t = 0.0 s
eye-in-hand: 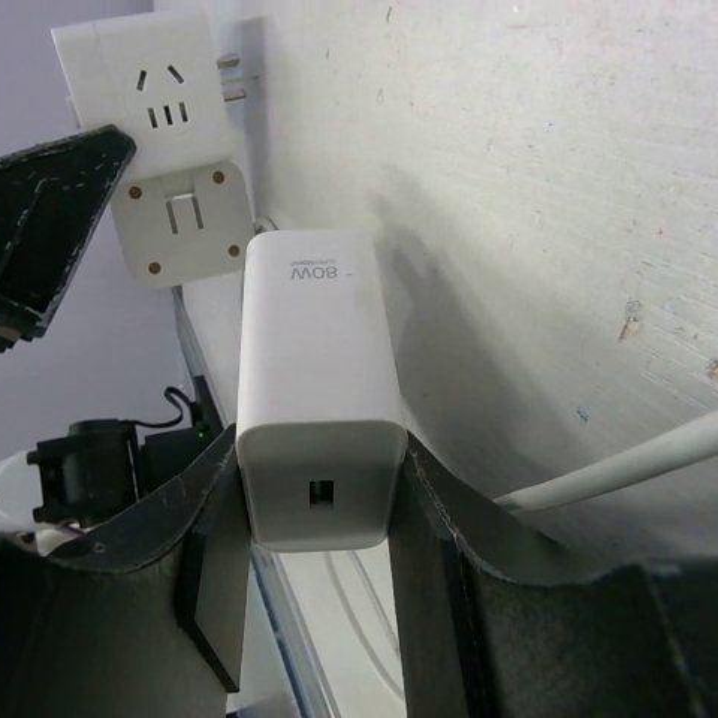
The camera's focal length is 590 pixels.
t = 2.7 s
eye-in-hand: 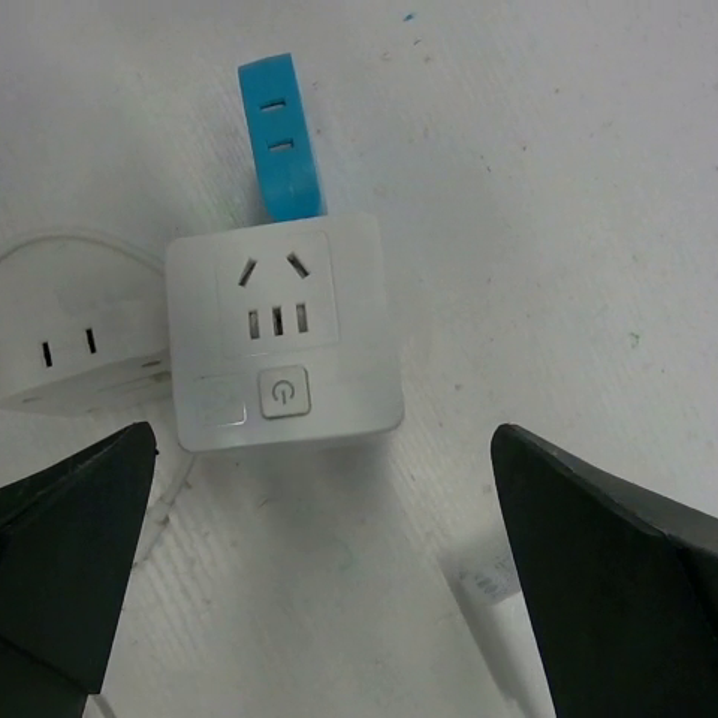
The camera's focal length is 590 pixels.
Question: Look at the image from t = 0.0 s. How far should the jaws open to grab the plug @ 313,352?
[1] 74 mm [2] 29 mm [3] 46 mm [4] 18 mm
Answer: [2] 29 mm

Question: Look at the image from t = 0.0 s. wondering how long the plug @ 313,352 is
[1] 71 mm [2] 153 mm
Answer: [1] 71 mm

